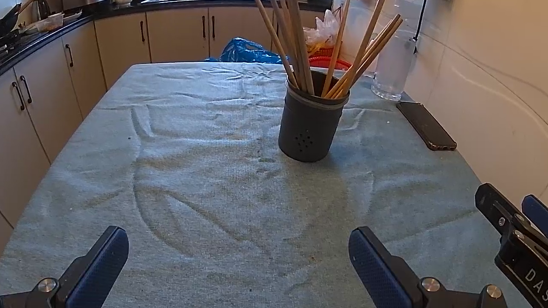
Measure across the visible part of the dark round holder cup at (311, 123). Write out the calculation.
Real size ≈ 7.1 cm
Edges: (281, 119), (336, 128)
Size in the image = sqrt((336 - 281)^2 + (128 - 119)^2) = 56 px
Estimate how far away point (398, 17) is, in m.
0.242
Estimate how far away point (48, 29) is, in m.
0.958
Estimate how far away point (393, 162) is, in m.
0.347
